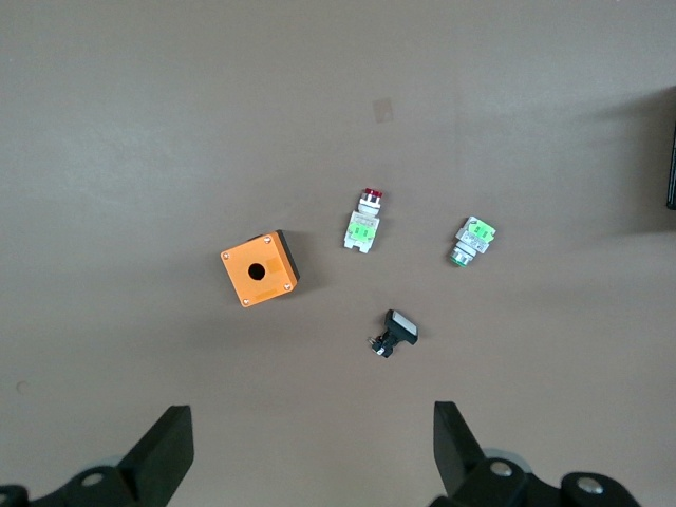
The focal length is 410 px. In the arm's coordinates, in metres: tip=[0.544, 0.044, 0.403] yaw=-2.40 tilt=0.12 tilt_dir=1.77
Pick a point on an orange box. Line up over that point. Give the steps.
Orange box: at (261, 269)
Where the gripper would land: (352, 248)
Error right in the picture ≈ -0.114 m
Error up in the picture ≈ -0.021 m
Picture right, in the arm's axes = (cos(yaw), sin(yaw)) = (cos(-2.40), sin(-2.40)) = (-0.737, -0.675)
Picture up, in the arm's axes = (-sin(yaw), cos(yaw)) = (0.675, -0.737)
Move = error right × picture right + error up × picture up = -0.114 × (-0.737, -0.675) + (-0.021) × (0.675, -0.737) = (0.070, 0.092) m
Target = tip + move = (0.544, 0.044) + (0.070, 0.092) = (0.614, 0.136) m
Length of the move = √(0.070² + 0.092²) = 0.116 m
Lined up already (within 0.02 m)? 0.116 ≥ 0.02, so no
